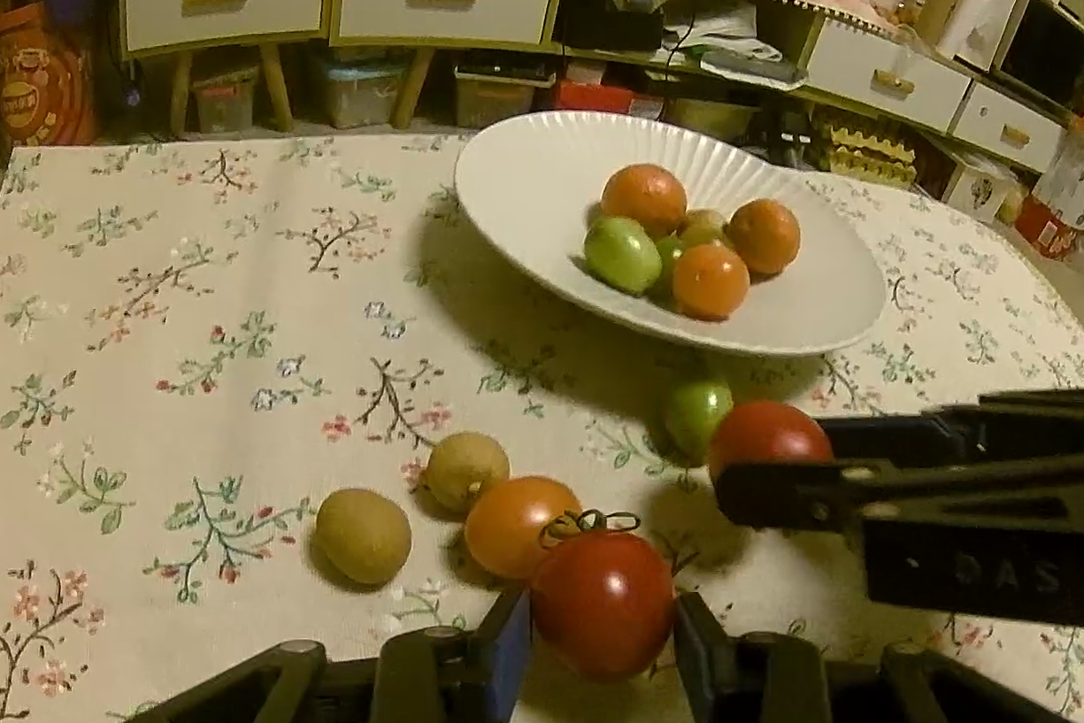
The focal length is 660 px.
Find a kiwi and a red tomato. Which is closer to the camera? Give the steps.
Kiwi: at (466, 461), depth ≈ 19.5 cm
Red tomato: at (603, 593), depth ≈ 14.3 cm
Compare the depths: 14.3 < 19.5
Answer: red tomato
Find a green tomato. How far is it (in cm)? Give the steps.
Position in the image: (623, 257)
Opposite edges: (593, 225), (652, 284)
Size in the image = sqrt((652 - 593)^2 + (284 - 225)^2) = 83 px
Actual size ≈ 3.5 cm
Depth = focal length * actual size / size in the image = 660 * 3.5 / 83 = 27.8 cm
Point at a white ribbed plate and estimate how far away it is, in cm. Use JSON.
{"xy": [530, 178], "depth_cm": 30.4}
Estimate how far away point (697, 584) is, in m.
0.209
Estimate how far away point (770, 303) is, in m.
0.295
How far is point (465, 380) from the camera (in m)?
0.241
